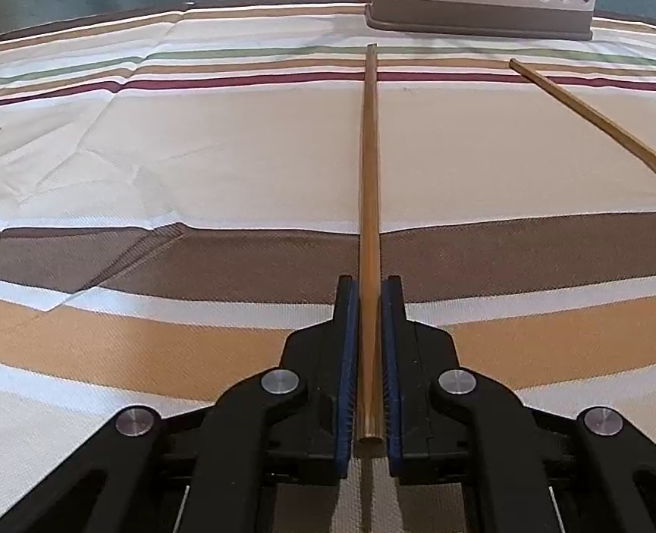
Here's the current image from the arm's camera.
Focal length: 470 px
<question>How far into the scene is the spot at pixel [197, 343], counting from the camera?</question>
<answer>The spot at pixel [197, 343] sits about 12.8 cm away.</answer>
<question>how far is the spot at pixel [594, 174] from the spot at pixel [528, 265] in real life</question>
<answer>Roughly 6.9 cm.</answer>
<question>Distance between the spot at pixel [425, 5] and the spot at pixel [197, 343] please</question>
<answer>Around 28.1 cm.</answer>
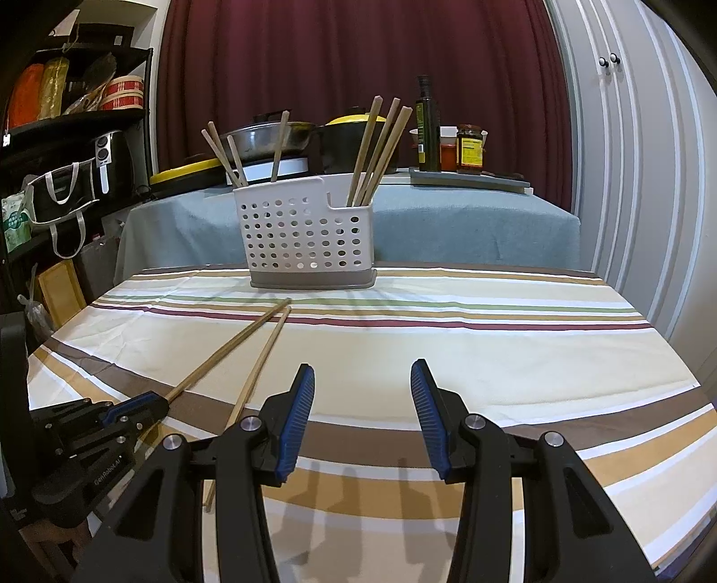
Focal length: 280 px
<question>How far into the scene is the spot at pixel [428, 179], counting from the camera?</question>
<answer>The spot at pixel [428, 179] sits about 56.6 cm away.</answer>
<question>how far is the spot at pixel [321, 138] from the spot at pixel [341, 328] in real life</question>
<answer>Roughly 60.2 cm.</answer>
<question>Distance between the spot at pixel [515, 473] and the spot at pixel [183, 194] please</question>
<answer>Around 92.6 cm.</answer>
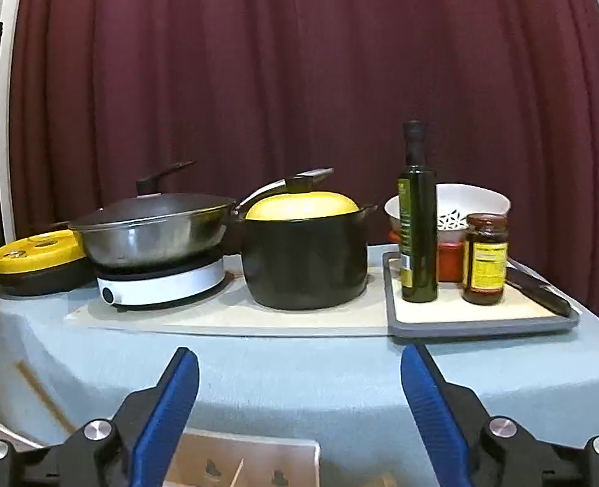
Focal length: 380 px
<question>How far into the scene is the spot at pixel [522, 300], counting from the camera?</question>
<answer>The spot at pixel [522, 300] sits about 50.4 cm away.</answer>
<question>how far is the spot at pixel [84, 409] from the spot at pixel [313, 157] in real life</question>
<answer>Roughly 72.9 cm.</answer>
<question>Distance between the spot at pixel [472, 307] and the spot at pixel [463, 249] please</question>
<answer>Around 10.4 cm.</answer>
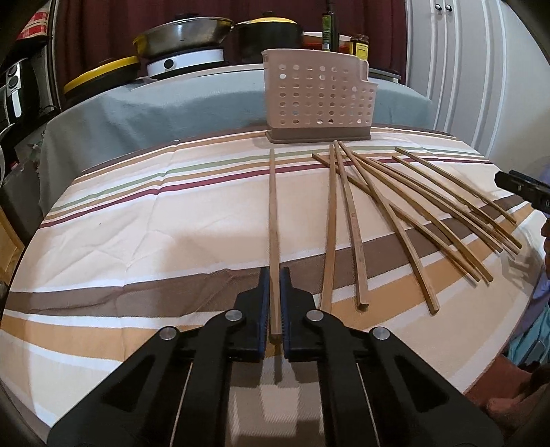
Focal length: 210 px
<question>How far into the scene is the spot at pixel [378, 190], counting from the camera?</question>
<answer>The spot at pixel [378, 190] sits about 19.8 cm away.</answer>
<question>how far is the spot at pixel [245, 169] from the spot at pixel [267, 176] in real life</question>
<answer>Roughly 3.2 cm.</answer>
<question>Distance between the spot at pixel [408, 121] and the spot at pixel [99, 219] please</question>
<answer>Around 80.6 cm.</answer>
